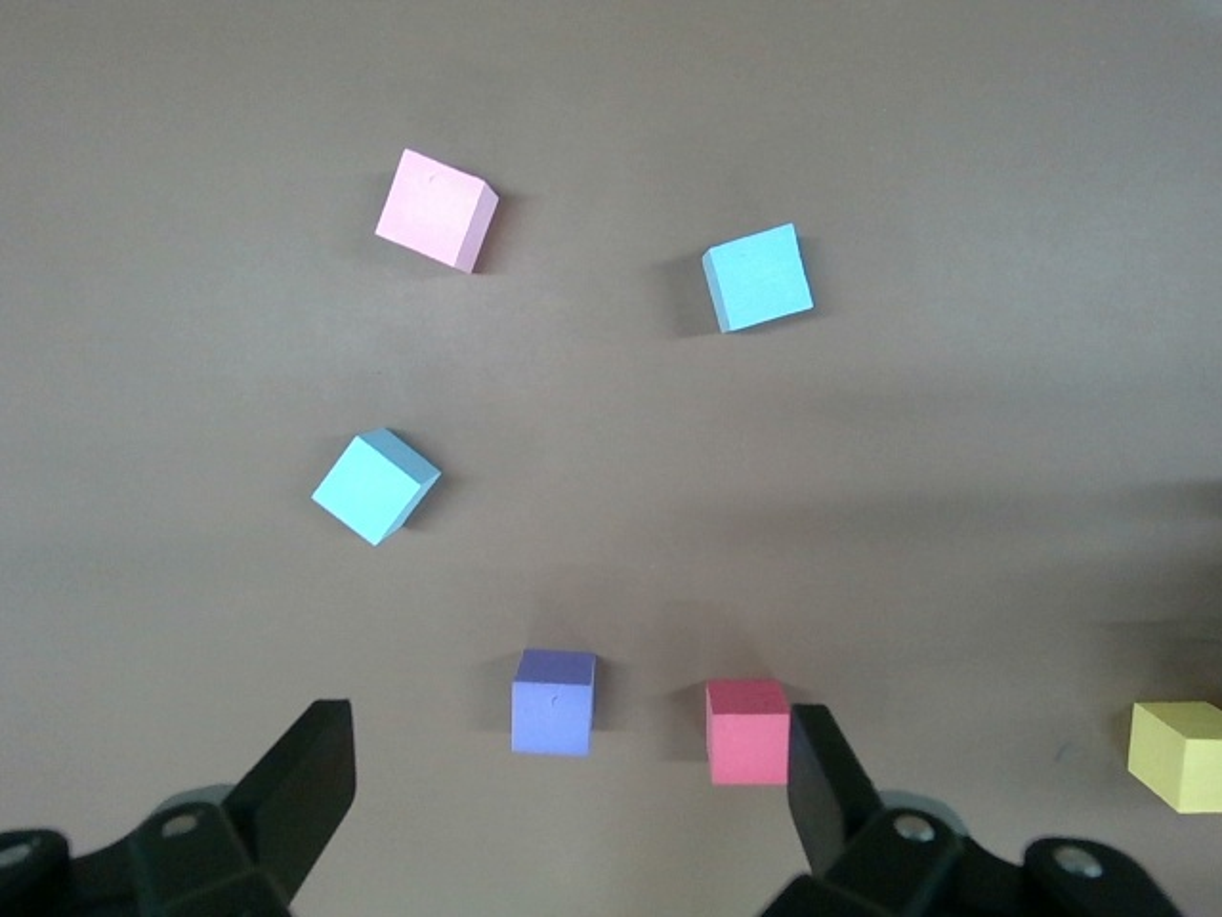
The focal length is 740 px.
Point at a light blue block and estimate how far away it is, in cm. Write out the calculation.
Pixel: (379, 478)
Edges: (345, 525), (405, 445)
Apparent size = √((405 - 345)² + (525 - 445)²) = 100 px
Actual size ≈ 7.5 cm
Distance from the camera = focal length × actual size / apparent size = 740 × 7.5 / 100 = 55.5 cm
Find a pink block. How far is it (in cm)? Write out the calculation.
Pixel: (440, 209)
Edges: (390, 192), (486, 229)
Apparent size = √((486 - 390)² + (229 - 192)²) = 103 px
Actual size ≈ 7.1 cm
Distance from the camera = focal length × actual size / apparent size = 740 × 7.1 / 103 = 51.0 cm
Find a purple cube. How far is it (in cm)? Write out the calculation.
Pixel: (554, 682)
Edges: (550, 752), (555, 649)
Apparent size = √((555 - 550)² + (752 - 649)²) = 103 px
Actual size ≈ 8.1 cm
Distance from the camera = focal length × actual size / apparent size = 740 × 8.1 / 103 = 58.2 cm
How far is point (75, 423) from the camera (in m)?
0.607
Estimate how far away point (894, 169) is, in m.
0.557
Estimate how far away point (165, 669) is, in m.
0.640
